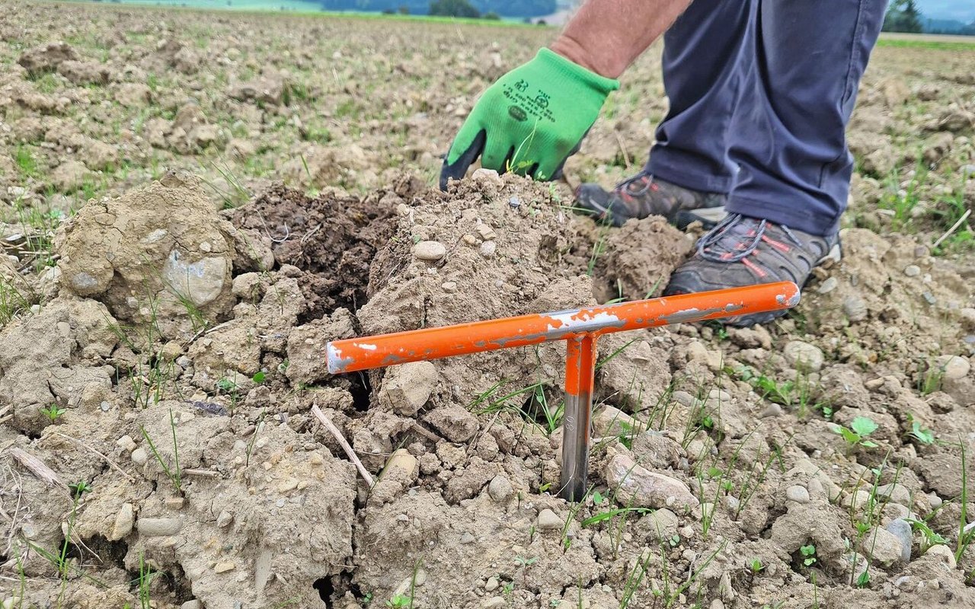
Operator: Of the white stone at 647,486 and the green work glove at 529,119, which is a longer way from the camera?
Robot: green work glove
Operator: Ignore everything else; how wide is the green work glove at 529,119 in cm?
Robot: 11.3
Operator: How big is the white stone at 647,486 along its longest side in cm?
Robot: 7.8
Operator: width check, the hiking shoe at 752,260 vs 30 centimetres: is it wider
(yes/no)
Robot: No
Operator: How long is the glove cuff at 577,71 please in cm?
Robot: 8.6
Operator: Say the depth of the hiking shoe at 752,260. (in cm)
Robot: 90.4
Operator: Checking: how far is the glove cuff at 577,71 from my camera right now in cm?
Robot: 83.1
